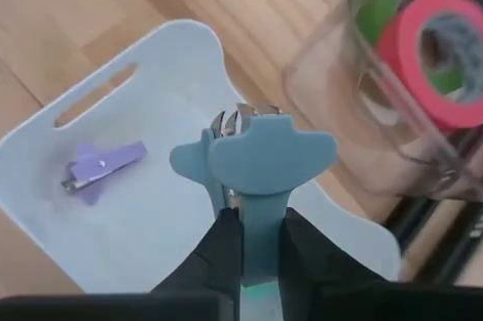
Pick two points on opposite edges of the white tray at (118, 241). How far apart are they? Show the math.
Actual size ≈ 13.8 cm
Edge pixels: (35, 242), (240, 96)
Size in pixels = √((240 − 35)² + (242 − 96)²) = 252 px
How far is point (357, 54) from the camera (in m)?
0.315
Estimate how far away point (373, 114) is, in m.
0.310
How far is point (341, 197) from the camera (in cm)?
28.6
